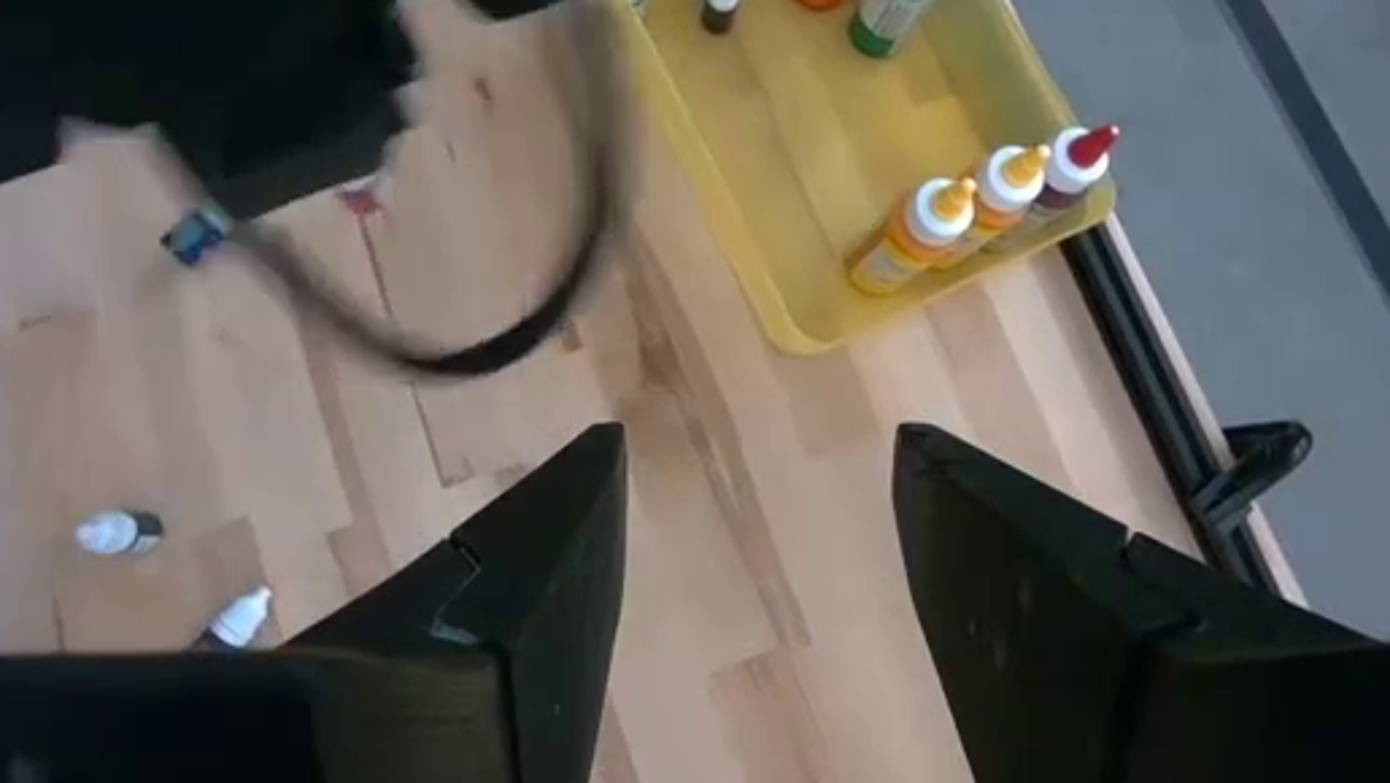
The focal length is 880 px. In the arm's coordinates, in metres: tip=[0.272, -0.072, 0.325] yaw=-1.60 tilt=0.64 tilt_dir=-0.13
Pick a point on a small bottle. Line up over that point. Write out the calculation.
Small bottle: pixel (929, 220)
Spot straight below the gripper: (660, 541)
Offset right in the image ≈ 0.112 m
Offset up in the image ≈ 0.135 m
Image right, in the arm's axes = (cos(yaw), sin(yaw)) = (cos(-1.60), sin(-1.60)) = (-0.029, -1.000)
Image up, in the arm's axes = (-sin(yaw), cos(yaw)) = (1.000, -0.029)
Move = offset right × image right + offset up × image up = 0.112 × (-0.029, -1.000) + 0.135 × (1.000, -0.029) = (0.132, -0.116) m
Target = tip + move = (0.272, -0.072) + (0.132, -0.116) = (0.404, -0.188) m
Length of the move = √(0.132² + (-0.116)²) = 0.176 m
Already lined up (within 0.02 m)? 0.176 ≥ 0.02, so no
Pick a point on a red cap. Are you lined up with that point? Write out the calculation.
Red cap: pixel (1091, 147)
Spot straight below the gripper: (660, 541)
Offset right in the image ≈ 0.189 m
Offset up in the image ≈ 0.172 m
Image right, in the arm's axes = (cos(yaw), sin(yaw)) = (cos(-1.60), sin(-1.60)) = (-0.029, -1.000)
Image up, in the arm's axes = (-sin(yaw), cos(yaw)) = (1.000, -0.029)
Move = offset right × image right + offset up × image up = 0.189 × (-0.029, -1.000) + 0.172 × (1.000, -0.029) = (0.167, -0.194) m
Target = tip + move = (0.272, -0.072) + (0.167, -0.194) = (0.439, -0.266) m
Length of the move = √(0.167² + (-0.194)²) = 0.256 m
Lined up (within 0.02 m)? 0.256 ≥ 0.02, so no
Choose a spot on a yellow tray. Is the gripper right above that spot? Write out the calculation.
Yellow tray: pixel (811, 128)
Spot straight below the gripper: (660, 541)
Offset right in the image ≈ 0.081 m
Offset up in the image ≈ 0.226 m
Image right, in the arm's axes = (cos(yaw), sin(yaw)) = (cos(-1.60), sin(-1.60)) = (-0.029, -1.000)
Image up, in the arm's axes = (-sin(yaw), cos(yaw)) = (1.000, -0.029)
Move = offset right × image right + offset up × image up = 0.081 × (-0.029, -1.000) + 0.226 × (1.000, -0.029) = (0.224, -0.088) m
Target = tip + move = (0.272, -0.072) + (0.224, -0.088) = (0.496, -0.160) m
Length of the move = √(0.224² + (-0.088)²) = 0.241 m
Lined up (within 0.02 m)? 0.241 ≥ 0.02, so no
